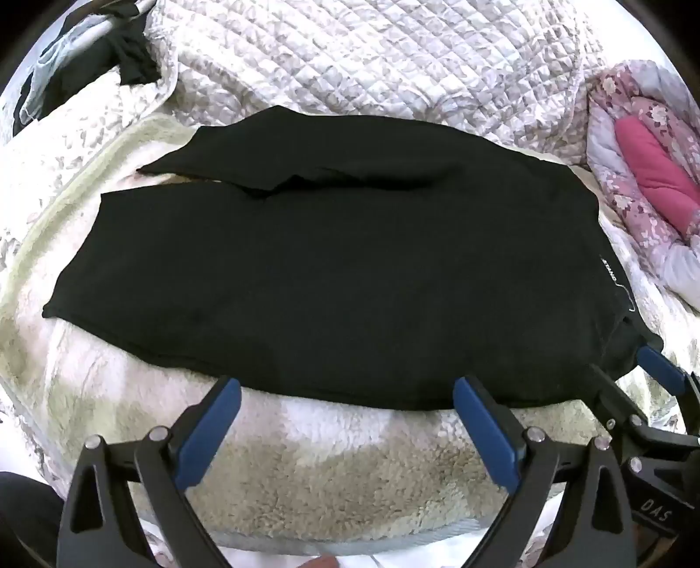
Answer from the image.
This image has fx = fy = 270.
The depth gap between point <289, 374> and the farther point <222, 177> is 10 centimeters.
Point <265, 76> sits 32 centimeters from the camera.
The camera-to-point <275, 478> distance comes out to 10 centimeters.
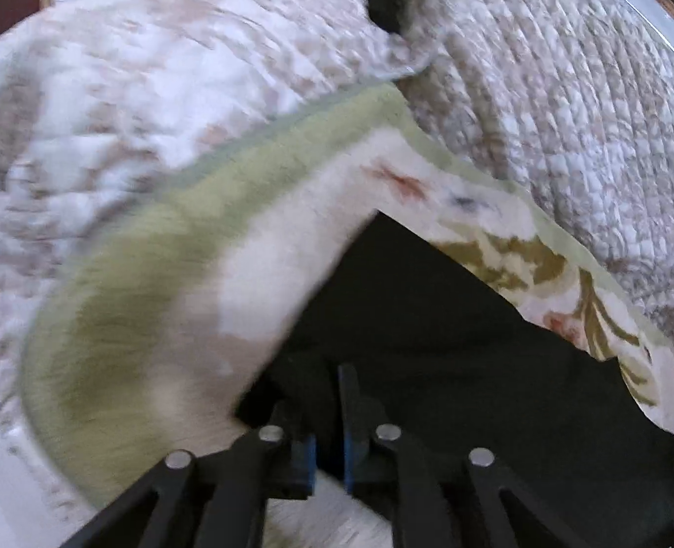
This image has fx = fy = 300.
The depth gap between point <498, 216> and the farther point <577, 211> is 9 centimeters.
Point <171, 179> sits 13 centimeters from the camera.
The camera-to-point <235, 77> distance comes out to 14 centimeters.
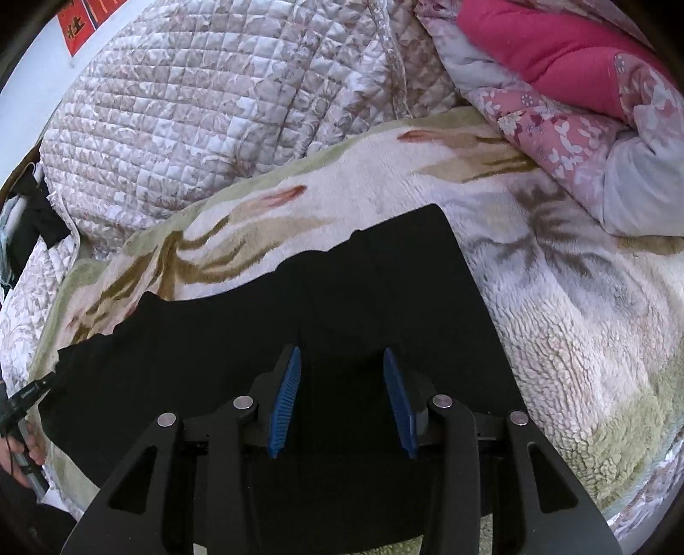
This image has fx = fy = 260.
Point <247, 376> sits 14 centimeters from the camera.
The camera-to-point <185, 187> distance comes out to 39 centimeters.
